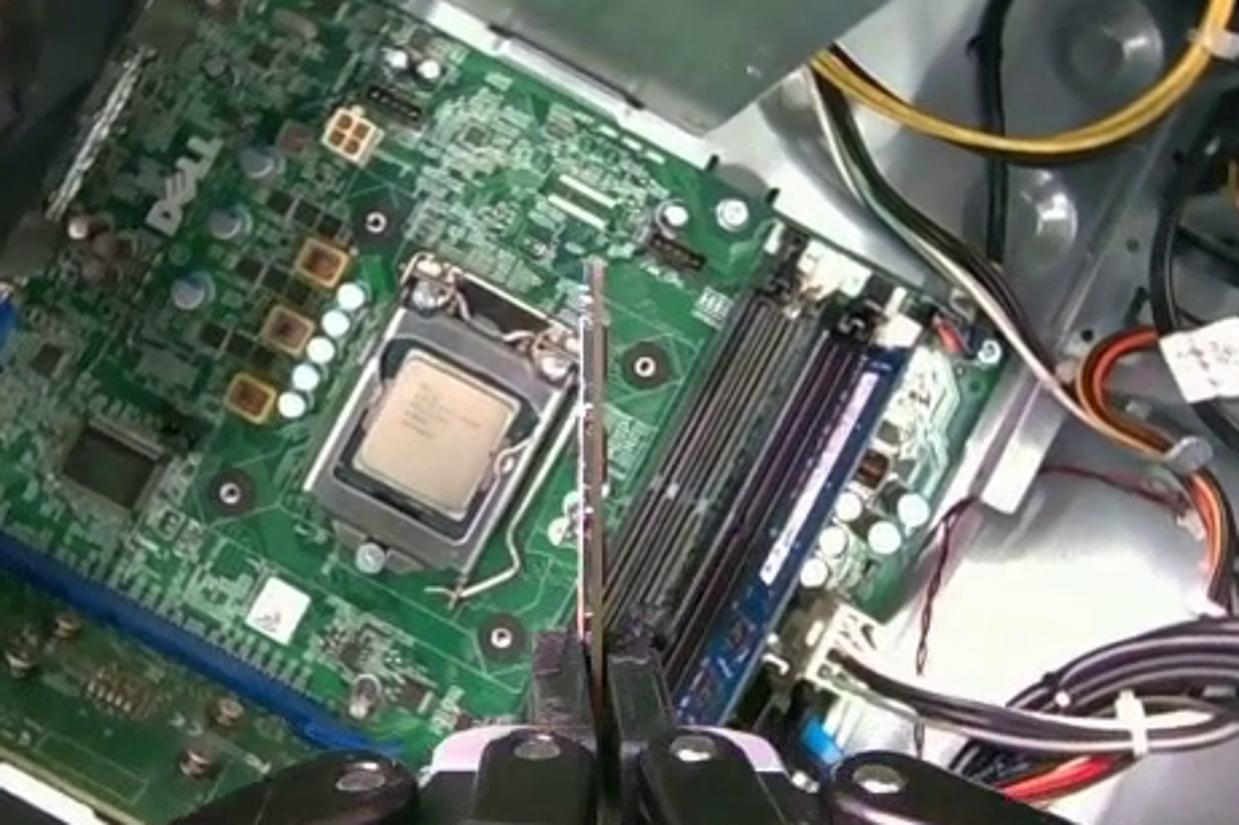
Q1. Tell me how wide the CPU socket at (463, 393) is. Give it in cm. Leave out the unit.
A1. 4.7

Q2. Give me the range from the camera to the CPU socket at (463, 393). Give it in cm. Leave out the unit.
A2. 25.6

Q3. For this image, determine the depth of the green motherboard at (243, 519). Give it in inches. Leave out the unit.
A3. 10.3

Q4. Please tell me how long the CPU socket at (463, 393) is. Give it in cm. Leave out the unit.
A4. 6.7

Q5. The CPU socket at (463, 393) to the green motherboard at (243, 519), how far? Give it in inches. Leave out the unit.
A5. 2.5

